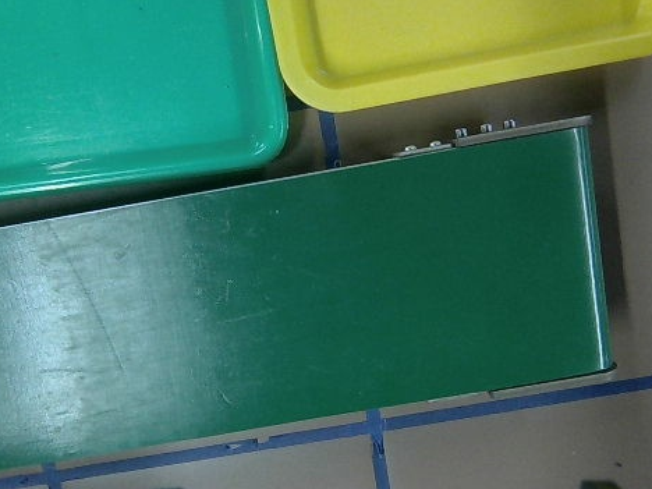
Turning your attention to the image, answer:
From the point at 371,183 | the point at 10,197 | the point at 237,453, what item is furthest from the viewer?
the point at 237,453

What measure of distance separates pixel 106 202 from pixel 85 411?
14.2cm

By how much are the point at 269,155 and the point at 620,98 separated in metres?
0.239

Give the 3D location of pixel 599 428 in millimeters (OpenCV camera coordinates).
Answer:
(203, 136, 473)

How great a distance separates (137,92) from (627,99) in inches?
12.97

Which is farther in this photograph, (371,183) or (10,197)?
(10,197)

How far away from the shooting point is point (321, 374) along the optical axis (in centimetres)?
39.2

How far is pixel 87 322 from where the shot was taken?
390mm

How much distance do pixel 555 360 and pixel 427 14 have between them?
0.775 ft

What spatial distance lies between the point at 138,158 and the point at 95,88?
0.178 feet

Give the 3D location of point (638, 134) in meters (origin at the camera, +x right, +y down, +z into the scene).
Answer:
(0.213, -0.075, 0.442)

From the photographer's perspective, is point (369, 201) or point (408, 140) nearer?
point (369, 201)

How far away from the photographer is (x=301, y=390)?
0.394m

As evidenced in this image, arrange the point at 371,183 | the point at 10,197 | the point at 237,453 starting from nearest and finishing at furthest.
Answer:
the point at 371,183 → the point at 10,197 → the point at 237,453

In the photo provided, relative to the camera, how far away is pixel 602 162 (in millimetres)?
445

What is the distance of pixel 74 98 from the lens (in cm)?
43.6

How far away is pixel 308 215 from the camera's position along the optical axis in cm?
38.1

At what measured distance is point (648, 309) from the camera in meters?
0.460

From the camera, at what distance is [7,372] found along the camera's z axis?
394mm

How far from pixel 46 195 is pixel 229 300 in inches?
5.75

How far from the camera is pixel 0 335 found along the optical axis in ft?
1.283

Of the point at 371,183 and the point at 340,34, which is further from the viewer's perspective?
the point at 340,34

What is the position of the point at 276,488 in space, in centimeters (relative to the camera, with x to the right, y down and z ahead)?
(-3.7, 18.3, 47.8)
